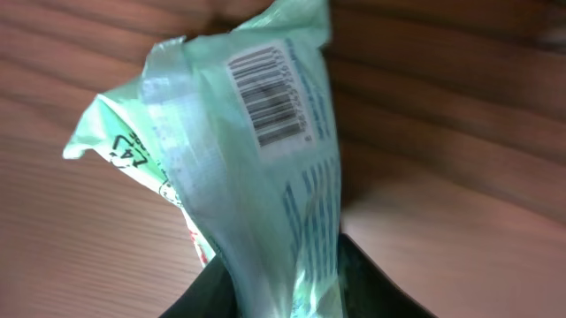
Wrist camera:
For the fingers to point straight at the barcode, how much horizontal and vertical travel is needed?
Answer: Left by 0.1 in / up by 2.1 in
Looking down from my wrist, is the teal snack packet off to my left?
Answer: Yes
